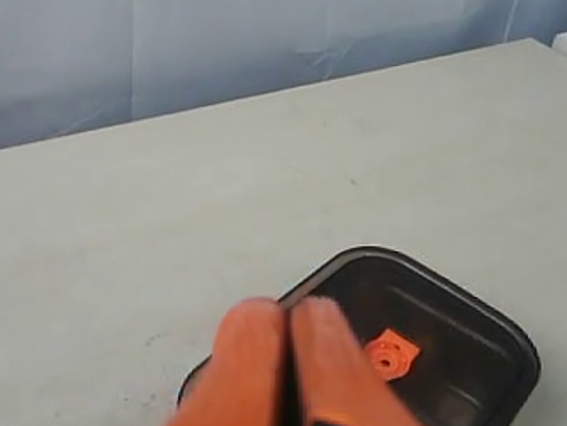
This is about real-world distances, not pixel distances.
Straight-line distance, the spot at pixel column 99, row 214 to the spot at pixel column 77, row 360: 16 cm.
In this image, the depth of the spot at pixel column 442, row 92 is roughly 97 cm.
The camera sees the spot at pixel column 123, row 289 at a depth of 65 cm.
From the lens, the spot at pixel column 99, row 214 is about 72 cm away.
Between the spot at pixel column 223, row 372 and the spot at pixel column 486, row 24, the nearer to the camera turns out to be the spot at pixel column 223, row 372.
